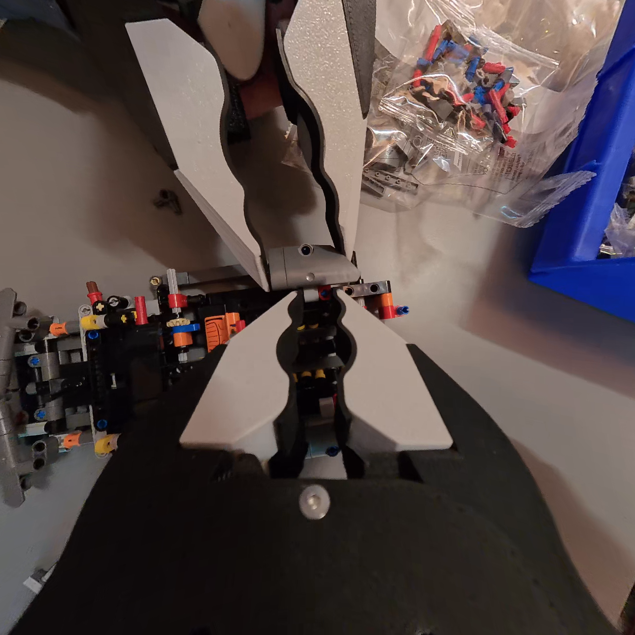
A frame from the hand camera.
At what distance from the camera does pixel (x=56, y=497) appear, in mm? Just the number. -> 173
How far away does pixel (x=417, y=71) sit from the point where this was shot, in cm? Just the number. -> 17.8
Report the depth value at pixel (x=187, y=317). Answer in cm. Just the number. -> 16.6
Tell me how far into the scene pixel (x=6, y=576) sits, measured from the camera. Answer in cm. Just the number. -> 17.0
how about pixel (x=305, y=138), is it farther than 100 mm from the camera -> Yep.
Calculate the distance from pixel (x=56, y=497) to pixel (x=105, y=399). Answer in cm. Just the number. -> 9.7
